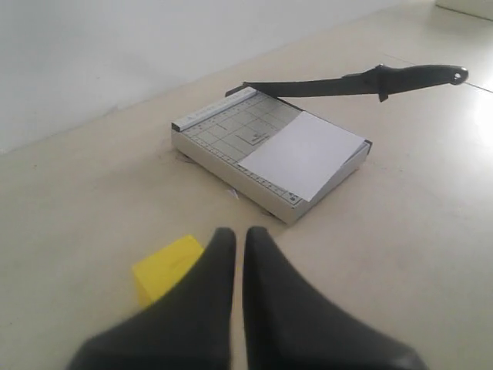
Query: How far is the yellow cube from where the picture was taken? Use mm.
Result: ~332 millimetres.
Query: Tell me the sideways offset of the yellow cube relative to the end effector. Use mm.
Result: 79 millimetres to the left.
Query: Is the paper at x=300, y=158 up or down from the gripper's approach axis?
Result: Down.
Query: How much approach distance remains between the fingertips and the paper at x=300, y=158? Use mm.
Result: ~364 millimetres.
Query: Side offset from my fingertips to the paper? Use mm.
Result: 71 millimetres to the right.
